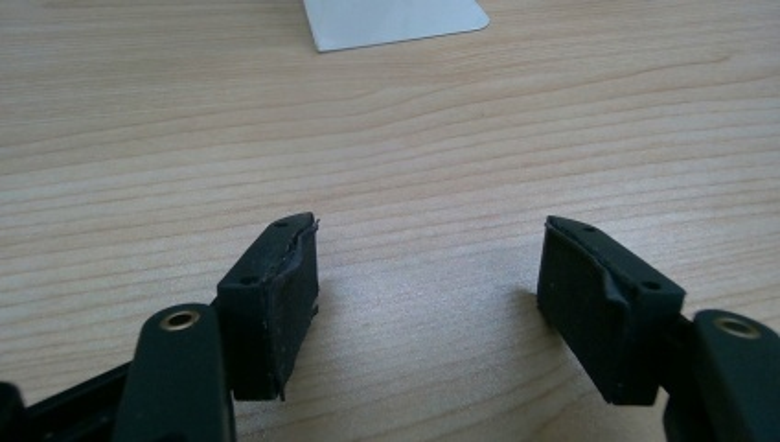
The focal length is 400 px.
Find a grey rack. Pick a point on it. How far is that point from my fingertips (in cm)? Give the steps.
Where the fingertips would meet: pixel (426, 244), depth ≈ 11.2 cm
Grey rack: pixel (396, 21), depth ≈ 18.7 cm
Ahead = object depth − fingertip depth = 18.7 − 11.2 = 7.5 cm
Right of the fingertips ≈ -0.7 cm
Down from the fingertips ≈ -10.1 cm
Distance = √(ahead² + right² + down²) = √(7.5² + (-0.7)² + (-10.1)²) = 12.6 cm
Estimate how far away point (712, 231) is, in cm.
12.0
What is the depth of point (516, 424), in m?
0.091
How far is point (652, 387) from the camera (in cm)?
6.8
